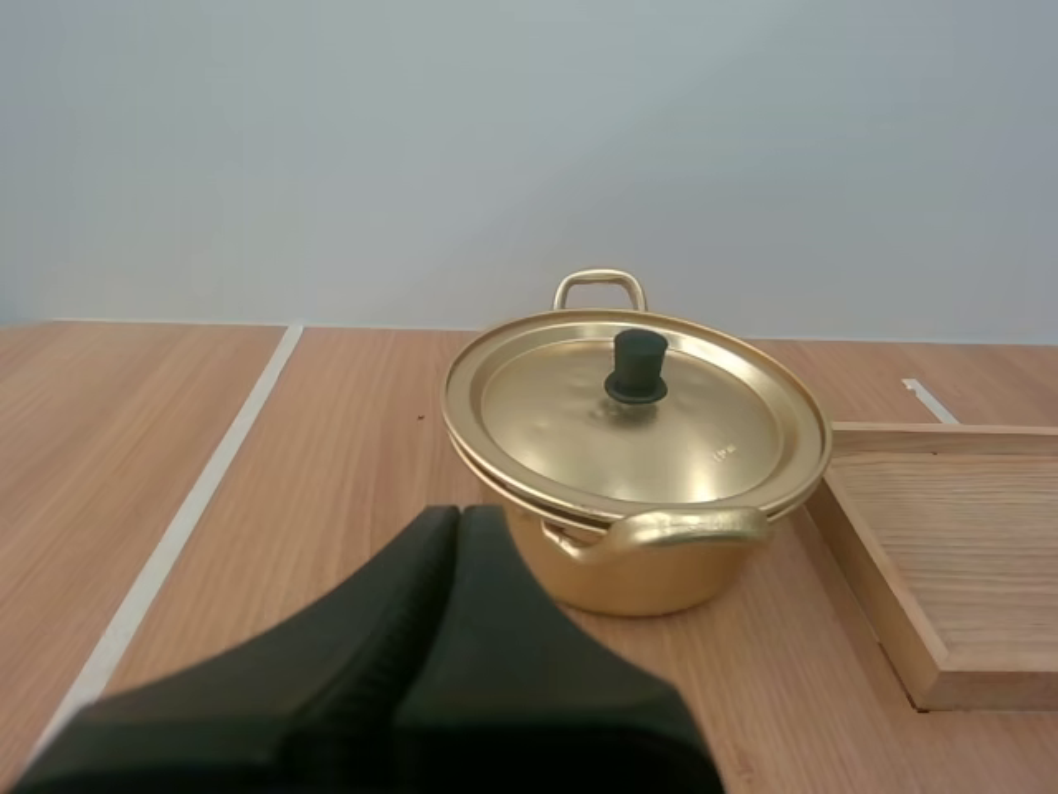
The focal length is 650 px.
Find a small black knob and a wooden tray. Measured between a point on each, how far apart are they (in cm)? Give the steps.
Small black knob: at (633, 384), depth: about 27.4 cm
Wooden tray: at (934, 516), depth: about 32.5 cm
Gap in the image plane: about 17.5 cm
Depth gap = 32.5 - 27.4 = 5.1 cm
Distance = sqrt(gap in the image plane^2 + depth gap^2) = sqrt(17.5^2 + 5.1^2) = 18.2 cm
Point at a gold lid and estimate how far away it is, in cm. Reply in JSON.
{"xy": [733, 430], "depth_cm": 26.9}
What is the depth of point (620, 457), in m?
0.248
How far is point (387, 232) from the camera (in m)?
0.448
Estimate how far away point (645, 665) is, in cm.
25.5
